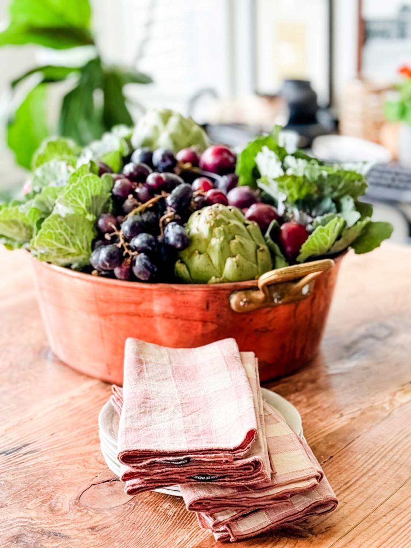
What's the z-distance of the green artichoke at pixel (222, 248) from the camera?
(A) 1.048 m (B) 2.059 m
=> (A)
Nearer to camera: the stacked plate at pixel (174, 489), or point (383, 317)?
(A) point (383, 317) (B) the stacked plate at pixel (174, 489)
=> (B)
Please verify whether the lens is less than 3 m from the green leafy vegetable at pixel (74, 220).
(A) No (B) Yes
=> (B)
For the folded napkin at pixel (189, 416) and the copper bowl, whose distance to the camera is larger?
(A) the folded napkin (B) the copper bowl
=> (B)
